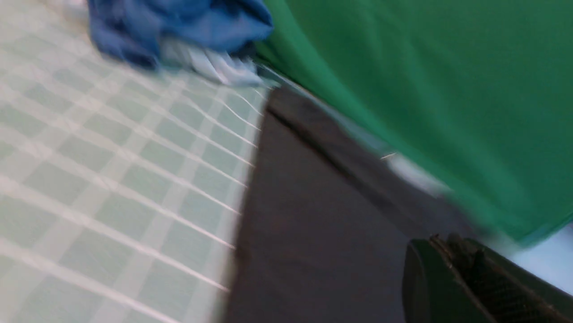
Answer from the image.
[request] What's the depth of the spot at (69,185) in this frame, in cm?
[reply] The depth is 29.3 cm.
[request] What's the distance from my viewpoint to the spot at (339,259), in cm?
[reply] Maybe 38.3 cm.
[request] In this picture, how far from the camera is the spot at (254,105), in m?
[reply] Its depth is about 0.540 m.
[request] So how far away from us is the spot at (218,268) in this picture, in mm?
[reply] 300 mm, roughly.
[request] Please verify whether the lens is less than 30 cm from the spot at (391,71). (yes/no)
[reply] No.
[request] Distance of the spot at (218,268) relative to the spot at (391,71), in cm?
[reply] About 45.0 cm, straight-line.
